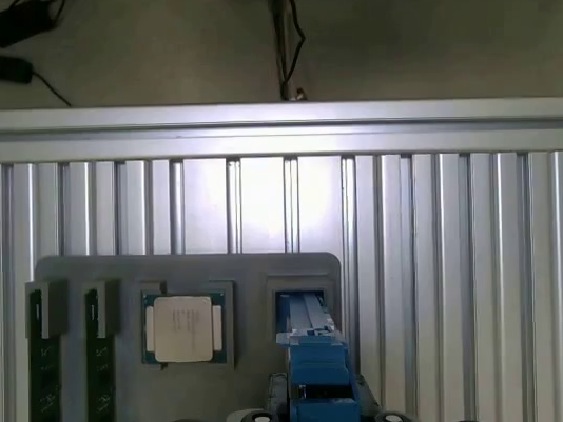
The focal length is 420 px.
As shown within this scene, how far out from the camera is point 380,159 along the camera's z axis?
0.286 m

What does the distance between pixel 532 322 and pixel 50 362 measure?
0.320 m

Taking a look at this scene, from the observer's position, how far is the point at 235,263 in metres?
0.274

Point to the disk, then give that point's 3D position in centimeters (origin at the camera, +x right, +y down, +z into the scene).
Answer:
(323, 389), at (1.2, 5.0, 11.3)

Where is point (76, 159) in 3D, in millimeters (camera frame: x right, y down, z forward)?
(-142, -36, 288)

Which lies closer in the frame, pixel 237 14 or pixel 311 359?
pixel 311 359

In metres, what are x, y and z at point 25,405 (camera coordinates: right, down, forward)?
(-0.175, 0.134, 0.277)

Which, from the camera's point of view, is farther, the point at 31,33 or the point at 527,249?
the point at 31,33

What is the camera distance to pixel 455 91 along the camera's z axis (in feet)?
3.638

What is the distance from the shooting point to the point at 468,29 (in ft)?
3.677

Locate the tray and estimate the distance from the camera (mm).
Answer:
(252, 274), 273 mm

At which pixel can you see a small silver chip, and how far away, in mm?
(185, 328), 258 mm

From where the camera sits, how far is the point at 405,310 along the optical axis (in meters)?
0.277

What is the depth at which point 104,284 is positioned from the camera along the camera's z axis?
25.4 centimetres

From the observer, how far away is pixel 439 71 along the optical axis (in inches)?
43.82

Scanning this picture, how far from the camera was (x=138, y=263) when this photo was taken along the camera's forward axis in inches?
10.84

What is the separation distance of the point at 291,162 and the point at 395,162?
0.234 feet

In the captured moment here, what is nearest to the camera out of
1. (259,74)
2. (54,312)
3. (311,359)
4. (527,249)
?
(311,359)

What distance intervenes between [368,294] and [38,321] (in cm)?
21.1

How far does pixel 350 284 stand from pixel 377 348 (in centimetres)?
4.7
